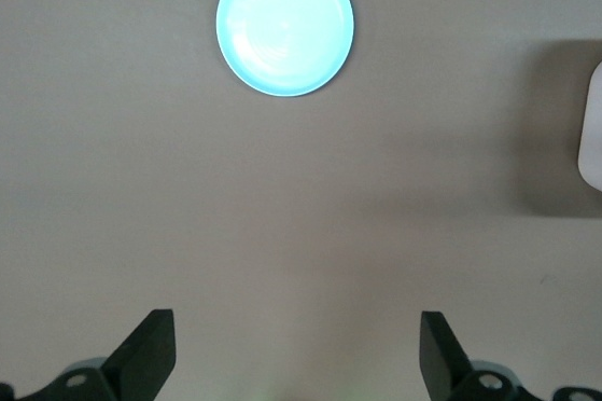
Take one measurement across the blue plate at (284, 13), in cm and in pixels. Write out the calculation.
True size ≈ 18.4 cm
Opposite edges: (217, 24), (353, 24)
Apparent size = 353 − 217 = 136 px
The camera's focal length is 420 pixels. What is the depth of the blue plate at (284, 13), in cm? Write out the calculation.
Depth = focal length × true size ÷ apparent size = 420 × 18.4 ÷ 136 = 56.8 cm
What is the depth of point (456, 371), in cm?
11.5
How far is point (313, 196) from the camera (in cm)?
62.7
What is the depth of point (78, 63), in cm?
59.0
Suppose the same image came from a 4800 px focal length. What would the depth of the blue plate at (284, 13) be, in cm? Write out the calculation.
Depth = focal length × true size ÷ apparent size = 4800 × 18.4 ÷ 136 = 649.4 cm
